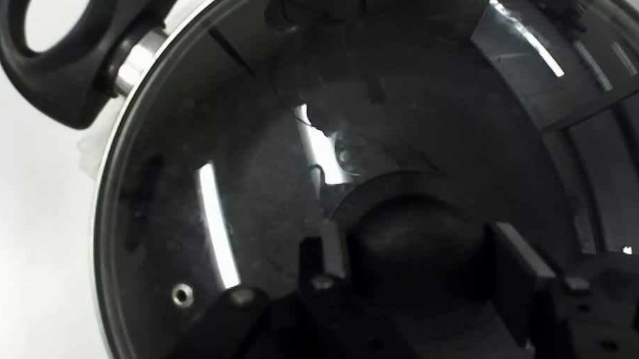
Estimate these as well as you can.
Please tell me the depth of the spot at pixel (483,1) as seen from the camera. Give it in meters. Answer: Close to 0.205 meters.
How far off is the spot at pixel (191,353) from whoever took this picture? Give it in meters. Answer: The spot at pixel (191,353) sits about 0.098 meters away.
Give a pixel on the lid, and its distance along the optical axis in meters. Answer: (423,105), 0.214 meters
